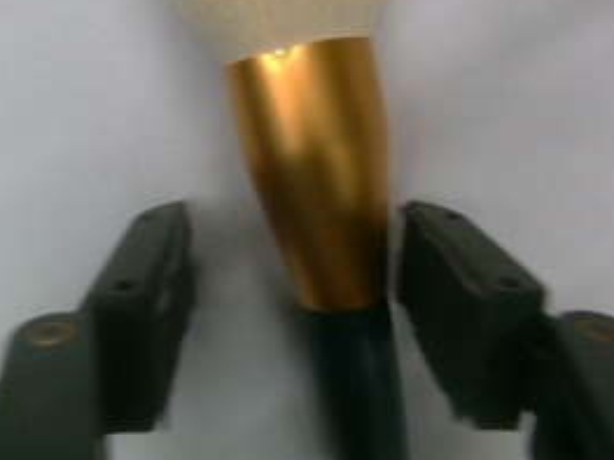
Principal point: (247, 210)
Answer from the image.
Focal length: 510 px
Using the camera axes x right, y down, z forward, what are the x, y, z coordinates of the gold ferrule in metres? (0.007, -0.016, 0.068)
